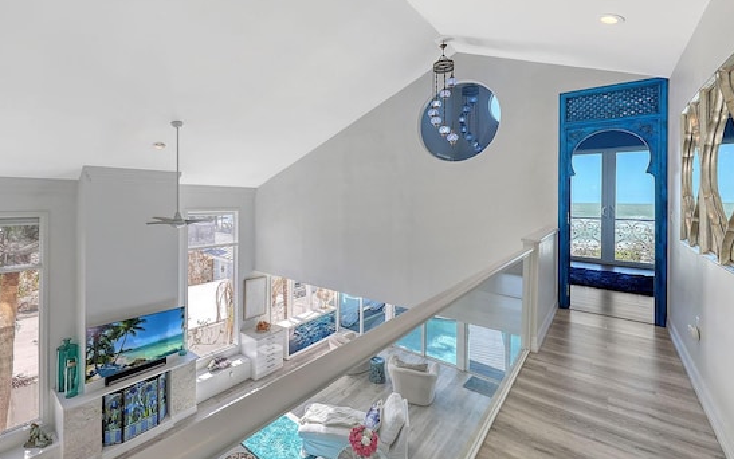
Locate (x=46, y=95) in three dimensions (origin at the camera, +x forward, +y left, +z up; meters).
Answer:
(3.42, 3.02, 1.26)

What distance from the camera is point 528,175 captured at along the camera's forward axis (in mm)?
4674

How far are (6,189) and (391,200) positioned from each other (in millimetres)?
5272

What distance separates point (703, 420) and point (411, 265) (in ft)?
12.4

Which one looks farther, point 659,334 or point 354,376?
point 659,334

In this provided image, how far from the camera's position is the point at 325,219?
22.1 feet

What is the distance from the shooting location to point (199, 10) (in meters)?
3.13

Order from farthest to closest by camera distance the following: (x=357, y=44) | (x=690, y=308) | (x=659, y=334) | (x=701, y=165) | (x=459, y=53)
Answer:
(x=459, y=53) > (x=357, y=44) > (x=659, y=334) > (x=690, y=308) > (x=701, y=165)

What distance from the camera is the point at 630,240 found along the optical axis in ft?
18.0

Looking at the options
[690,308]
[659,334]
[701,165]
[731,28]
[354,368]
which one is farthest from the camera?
[659,334]

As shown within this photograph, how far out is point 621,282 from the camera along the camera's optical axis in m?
5.27

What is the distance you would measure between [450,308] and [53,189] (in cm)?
598

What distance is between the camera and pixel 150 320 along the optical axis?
223 inches

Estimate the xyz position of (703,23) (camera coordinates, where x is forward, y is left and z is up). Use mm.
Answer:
(2483, -2204, 1347)

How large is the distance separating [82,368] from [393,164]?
5.42 metres

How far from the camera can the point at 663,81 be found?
3.86 m

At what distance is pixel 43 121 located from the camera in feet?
12.3

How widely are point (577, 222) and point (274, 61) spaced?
16.2 ft

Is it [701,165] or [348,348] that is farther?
[701,165]

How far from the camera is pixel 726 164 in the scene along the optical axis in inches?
81.1

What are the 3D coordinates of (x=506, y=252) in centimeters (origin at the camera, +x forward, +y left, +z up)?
(487, -184, -31)

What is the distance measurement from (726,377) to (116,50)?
4934 millimetres
